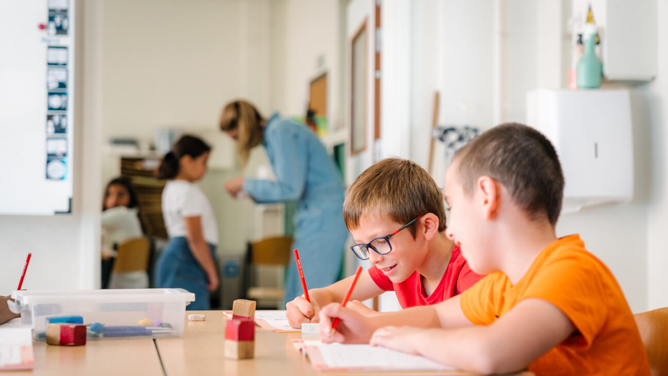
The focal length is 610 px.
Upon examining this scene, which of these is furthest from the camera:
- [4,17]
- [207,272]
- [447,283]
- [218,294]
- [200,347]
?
[218,294]

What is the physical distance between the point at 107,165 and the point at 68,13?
359cm

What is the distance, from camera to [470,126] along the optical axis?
2676 millimetres

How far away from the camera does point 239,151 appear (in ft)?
10.5

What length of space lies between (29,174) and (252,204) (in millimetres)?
3865

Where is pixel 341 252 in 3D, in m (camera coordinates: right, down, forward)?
(0.04, 0.33, 3.07)

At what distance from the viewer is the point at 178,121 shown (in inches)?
235

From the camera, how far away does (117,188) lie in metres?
4.42

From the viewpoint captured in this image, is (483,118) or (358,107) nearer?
(483,118)

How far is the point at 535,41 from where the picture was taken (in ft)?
8.85

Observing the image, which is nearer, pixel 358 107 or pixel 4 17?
pixel 4 17

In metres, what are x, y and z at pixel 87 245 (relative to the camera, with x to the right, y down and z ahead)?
(-0.94, 0.22, 2.31)

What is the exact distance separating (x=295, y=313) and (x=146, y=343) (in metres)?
0.33

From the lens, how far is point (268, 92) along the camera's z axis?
6.11m

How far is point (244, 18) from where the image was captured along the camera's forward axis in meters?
6.12

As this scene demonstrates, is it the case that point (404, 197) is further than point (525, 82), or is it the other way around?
point (525, 82)

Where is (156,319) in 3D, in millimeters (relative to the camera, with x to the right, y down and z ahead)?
(-326, 241, 1113)

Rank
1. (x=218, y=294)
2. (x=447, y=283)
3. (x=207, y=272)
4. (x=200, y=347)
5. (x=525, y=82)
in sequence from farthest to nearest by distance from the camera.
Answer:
(x=218, y=294) > (x=207, y=272) > (x=525, y=82) > (x=447, y=283) > (x=200, y=347)

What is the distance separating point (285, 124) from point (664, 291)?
1841mm

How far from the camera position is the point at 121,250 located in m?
4.03

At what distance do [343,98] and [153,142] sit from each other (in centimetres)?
229

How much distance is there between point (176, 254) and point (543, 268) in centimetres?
271

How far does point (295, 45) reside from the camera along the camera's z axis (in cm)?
571
